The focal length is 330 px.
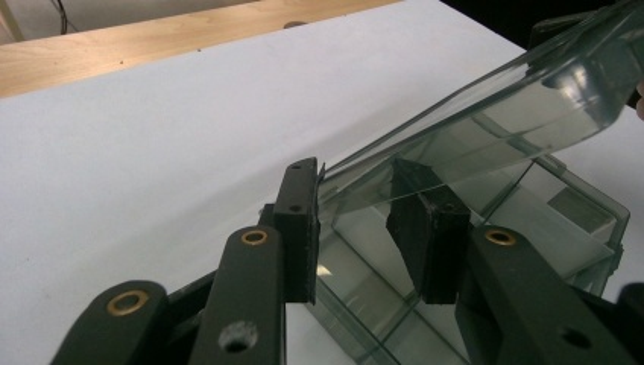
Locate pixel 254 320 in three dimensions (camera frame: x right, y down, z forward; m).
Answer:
(-0.010, 0.021, 0.050)

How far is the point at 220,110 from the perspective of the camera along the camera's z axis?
0.26 m

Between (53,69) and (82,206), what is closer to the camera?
(82,206)

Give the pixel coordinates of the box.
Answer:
(561,206)

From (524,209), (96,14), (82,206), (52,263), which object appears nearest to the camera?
(52,263)

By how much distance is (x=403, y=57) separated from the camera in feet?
1.22

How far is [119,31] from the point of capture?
334 mm

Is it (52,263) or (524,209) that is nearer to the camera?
(52,263)

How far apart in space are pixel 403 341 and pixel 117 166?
7.90 inches

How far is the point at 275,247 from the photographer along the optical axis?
6.9 centimetres

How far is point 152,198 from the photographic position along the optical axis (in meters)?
0.20

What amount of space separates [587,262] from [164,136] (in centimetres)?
28.3

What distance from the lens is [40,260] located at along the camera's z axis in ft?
0.54

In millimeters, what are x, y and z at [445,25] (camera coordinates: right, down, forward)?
(170, -217, 452)

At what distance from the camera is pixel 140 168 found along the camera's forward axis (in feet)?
0.69

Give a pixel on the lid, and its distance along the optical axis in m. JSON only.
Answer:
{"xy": [492, 114], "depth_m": 0.067}

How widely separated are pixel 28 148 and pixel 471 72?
411 mm

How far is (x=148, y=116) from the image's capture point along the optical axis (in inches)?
9.44

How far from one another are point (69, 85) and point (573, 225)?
35.6 cm
